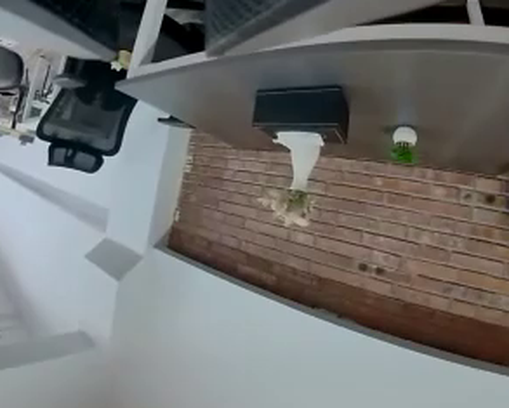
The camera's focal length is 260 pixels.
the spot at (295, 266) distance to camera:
4 ft
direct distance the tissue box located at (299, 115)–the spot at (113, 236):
5 ft
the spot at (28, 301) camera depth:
7 ft
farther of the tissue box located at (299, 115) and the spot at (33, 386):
The spot at (33, 386)
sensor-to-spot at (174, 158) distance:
5 ft
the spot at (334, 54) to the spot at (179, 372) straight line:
5 ft
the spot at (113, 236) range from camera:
5 ft
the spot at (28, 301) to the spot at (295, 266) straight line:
10 ft
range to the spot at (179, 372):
4 ft
